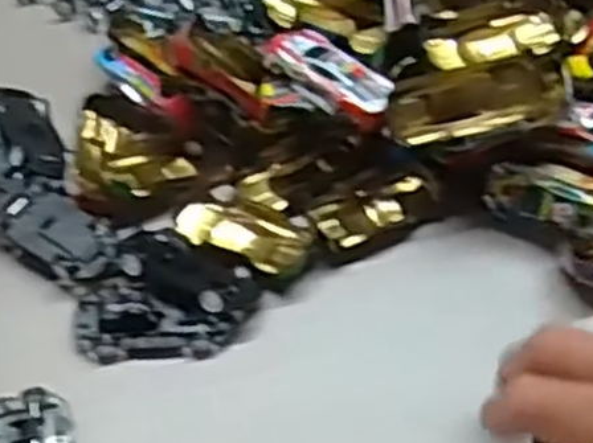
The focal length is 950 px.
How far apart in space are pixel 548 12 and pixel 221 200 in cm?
17.1

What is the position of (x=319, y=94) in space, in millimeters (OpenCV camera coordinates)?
(10, -56, 417)

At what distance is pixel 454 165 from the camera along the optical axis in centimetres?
43.9

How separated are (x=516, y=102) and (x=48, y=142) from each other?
215 millimetres

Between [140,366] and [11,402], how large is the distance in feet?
0.173

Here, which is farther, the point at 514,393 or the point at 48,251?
the point at 48,251

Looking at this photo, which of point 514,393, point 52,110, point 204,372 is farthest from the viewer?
point 52,110

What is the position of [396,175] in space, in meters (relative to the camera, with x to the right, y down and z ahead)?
(0.046, -0.021, 0.440)

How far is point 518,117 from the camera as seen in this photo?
15.72 inches

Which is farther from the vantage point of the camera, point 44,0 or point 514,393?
point 44,0

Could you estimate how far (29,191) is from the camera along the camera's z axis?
1.373ft

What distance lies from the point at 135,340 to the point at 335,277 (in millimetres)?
91

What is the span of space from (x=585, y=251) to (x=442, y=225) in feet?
0.205

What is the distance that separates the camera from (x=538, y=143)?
431 mm

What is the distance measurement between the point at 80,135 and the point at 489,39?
0.197 m

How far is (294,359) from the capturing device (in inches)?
15.26

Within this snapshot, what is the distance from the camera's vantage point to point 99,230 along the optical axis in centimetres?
40.9

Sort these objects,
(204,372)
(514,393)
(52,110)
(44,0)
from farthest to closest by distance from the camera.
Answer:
(44,0) → (52,110) → (204,372) → (514,393)

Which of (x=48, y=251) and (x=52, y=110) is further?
(x=52, y=110)

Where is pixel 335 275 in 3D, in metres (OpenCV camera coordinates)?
(0.017, 0.024, 0.416)

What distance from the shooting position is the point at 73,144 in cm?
44.4

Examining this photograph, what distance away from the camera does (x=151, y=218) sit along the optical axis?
41.7 centimetres

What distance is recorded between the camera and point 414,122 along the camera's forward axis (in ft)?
1.371
